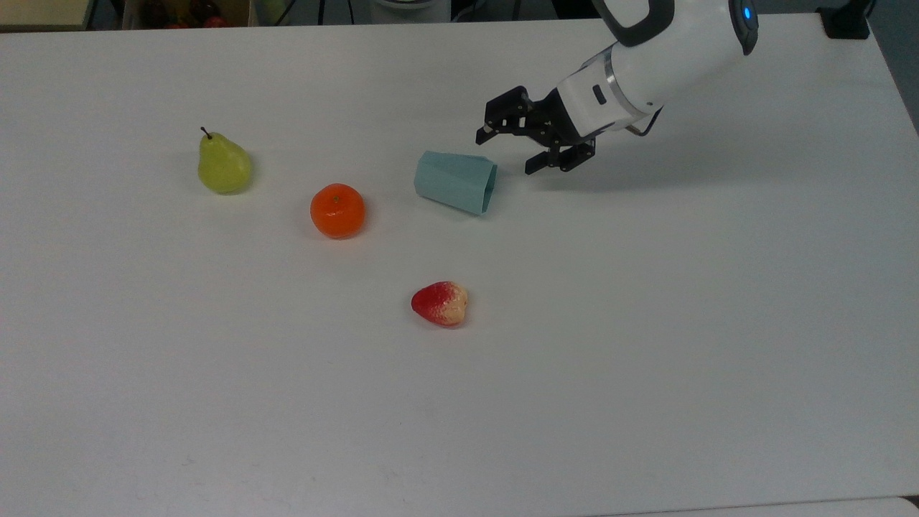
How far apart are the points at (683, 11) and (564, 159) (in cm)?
27.7
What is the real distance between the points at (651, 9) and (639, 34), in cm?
2.9
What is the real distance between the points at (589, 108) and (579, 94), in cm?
1.8
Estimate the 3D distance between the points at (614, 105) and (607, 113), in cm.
1.4
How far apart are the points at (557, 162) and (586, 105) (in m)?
0.185
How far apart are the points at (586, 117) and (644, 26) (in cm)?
10.3
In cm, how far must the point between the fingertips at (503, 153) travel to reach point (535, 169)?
4.9
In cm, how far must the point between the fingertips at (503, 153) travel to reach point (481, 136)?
5.1
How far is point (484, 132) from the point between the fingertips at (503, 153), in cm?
5.6
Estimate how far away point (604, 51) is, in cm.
70.3
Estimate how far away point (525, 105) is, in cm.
77.2
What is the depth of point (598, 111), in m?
0.678
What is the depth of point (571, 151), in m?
0.862
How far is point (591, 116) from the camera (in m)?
0.674
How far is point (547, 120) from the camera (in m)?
0.780
